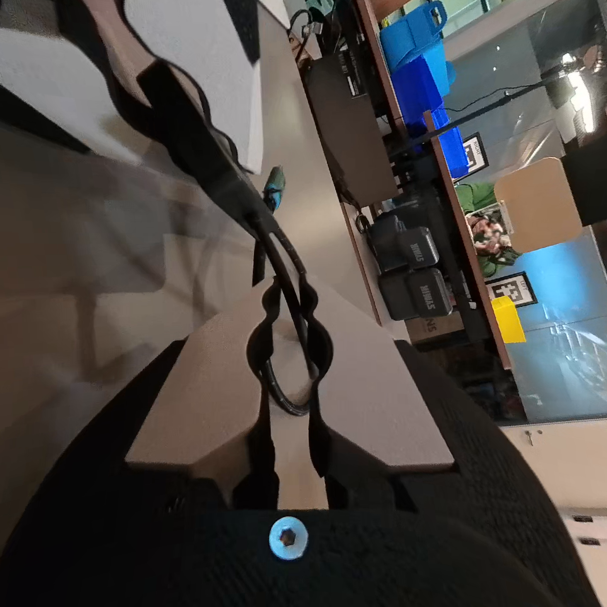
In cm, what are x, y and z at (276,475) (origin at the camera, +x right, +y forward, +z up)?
(-1.6, 19.0, -9.9)

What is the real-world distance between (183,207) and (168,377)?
12.8cm

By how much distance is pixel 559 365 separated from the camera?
339.7cm

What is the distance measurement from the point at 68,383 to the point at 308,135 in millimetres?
396

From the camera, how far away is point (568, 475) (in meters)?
3.48

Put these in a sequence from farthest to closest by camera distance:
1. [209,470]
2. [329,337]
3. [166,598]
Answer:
[329,337]
[209,470]
[166,598]

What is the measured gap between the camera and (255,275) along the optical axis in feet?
0.59

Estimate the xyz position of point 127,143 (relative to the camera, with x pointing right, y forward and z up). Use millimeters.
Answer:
(-64, 119, 58)

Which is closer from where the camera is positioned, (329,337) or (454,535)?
(454,535)

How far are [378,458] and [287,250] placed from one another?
0.12 m

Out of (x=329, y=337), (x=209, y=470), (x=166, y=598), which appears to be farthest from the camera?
(x=329, y=337)

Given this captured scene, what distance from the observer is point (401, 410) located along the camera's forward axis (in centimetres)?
7.5

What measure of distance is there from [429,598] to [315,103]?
625 millimetres

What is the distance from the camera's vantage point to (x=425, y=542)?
5.0 centimetres

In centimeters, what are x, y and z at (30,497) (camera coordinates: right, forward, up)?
(-8.0, 9.3, -5.6)

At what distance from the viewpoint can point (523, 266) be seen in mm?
3390

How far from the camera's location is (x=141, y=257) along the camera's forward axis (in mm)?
150

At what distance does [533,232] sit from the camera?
1.43 metres

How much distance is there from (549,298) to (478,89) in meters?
2.17

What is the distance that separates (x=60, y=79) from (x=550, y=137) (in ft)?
13.71

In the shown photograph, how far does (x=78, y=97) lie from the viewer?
9.9 centimetres
